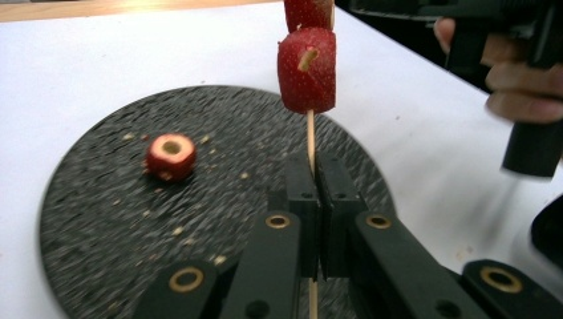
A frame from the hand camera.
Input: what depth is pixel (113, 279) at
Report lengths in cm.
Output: 13.4 centimeters.
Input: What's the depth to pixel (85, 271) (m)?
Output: 0.132 meters.
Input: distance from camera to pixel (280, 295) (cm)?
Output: 5.0 centimeters.
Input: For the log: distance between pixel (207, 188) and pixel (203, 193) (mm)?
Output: 5 millimeters.
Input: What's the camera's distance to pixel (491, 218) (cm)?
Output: 23.9 centimeters.
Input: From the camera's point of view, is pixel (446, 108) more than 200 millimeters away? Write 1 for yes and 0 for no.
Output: 1
